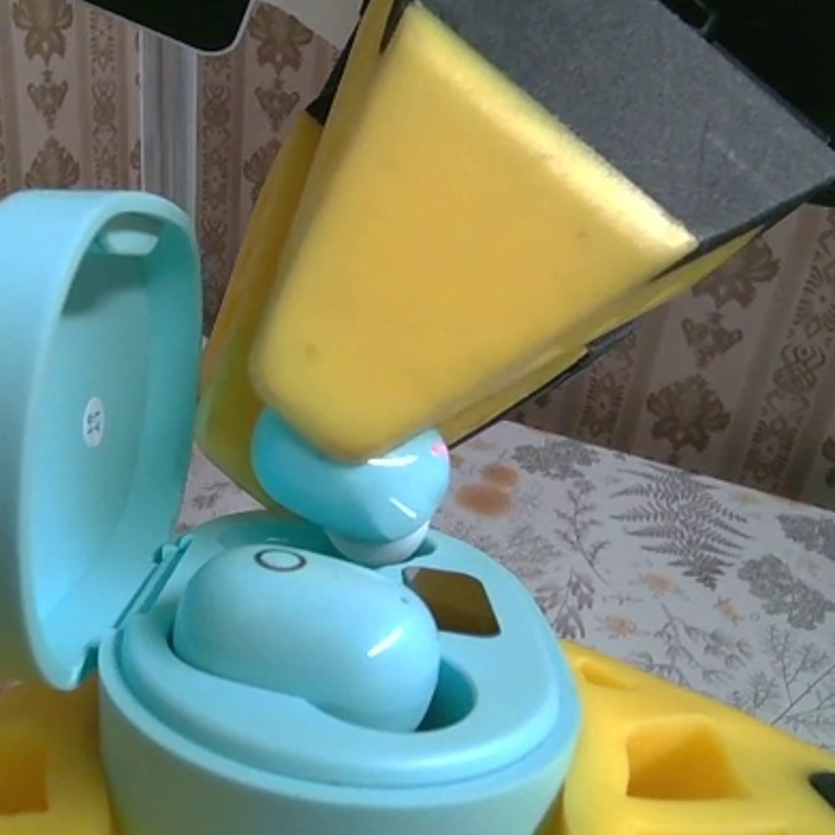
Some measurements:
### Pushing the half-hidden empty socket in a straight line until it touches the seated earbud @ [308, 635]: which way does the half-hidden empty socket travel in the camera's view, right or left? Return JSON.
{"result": "left"}

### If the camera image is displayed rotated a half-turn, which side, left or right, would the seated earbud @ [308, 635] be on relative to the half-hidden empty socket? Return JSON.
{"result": "right"}

